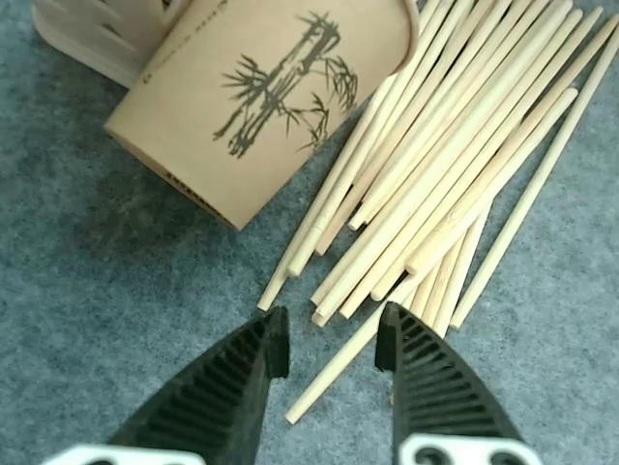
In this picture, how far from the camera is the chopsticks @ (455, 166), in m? about 0.191 meters
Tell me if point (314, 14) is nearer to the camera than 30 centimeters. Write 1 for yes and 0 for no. 1
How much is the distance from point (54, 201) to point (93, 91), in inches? about 1.9 inches
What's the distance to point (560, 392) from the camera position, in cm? about 18.2 centimeters
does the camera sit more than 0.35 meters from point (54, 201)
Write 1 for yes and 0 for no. 0
